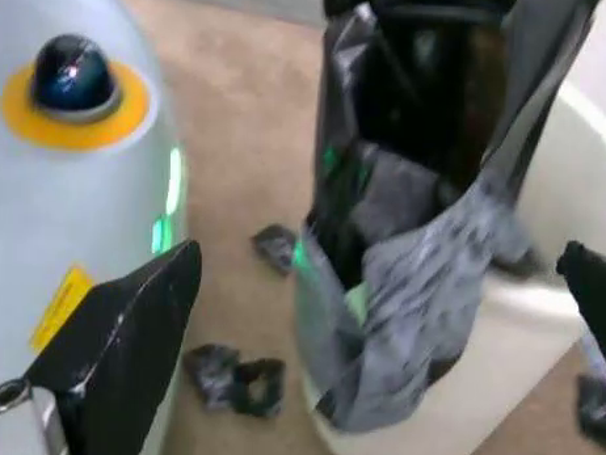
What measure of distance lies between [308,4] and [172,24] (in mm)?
344

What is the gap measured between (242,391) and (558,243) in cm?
33.7

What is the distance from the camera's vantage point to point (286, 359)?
19.51 inches

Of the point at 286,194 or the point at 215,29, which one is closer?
the point at 286,194

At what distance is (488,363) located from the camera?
285 mm

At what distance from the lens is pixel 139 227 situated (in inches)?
11.62

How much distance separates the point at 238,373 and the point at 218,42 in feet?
1.877

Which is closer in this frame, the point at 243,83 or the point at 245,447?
the point at 245,447

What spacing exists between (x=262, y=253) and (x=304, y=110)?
28.7 cm

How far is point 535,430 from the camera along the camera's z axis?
1.648 feet

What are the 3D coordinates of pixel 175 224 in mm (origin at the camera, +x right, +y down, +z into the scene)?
(-98, -1, 338)

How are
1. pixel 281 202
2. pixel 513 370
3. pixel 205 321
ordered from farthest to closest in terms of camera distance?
pixel 281 202 > pixel 205 321 > pixel 513 370

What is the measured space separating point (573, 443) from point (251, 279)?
1.430 ft

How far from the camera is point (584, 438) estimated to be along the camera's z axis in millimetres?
505

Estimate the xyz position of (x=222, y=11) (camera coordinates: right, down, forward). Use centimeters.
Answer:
(-17.3, -35.2, 95.0)

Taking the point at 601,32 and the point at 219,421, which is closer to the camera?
the point at 219,421

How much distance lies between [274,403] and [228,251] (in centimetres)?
17.7

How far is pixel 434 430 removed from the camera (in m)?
0.351

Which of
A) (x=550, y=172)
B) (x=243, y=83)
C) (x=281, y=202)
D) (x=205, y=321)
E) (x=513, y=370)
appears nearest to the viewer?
(x=513, y=370)

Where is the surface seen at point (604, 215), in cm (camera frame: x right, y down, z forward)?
(24.9, -0.8, 33.2)

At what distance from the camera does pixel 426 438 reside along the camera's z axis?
1.181 feet

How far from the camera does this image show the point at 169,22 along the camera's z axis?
34.78 inches

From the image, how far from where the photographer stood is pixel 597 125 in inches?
13.84
